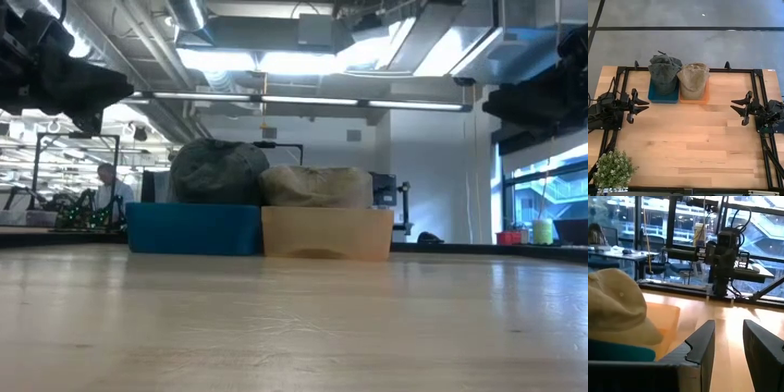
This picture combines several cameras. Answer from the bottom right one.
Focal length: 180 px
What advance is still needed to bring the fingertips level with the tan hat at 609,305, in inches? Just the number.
6.9
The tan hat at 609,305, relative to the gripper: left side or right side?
left
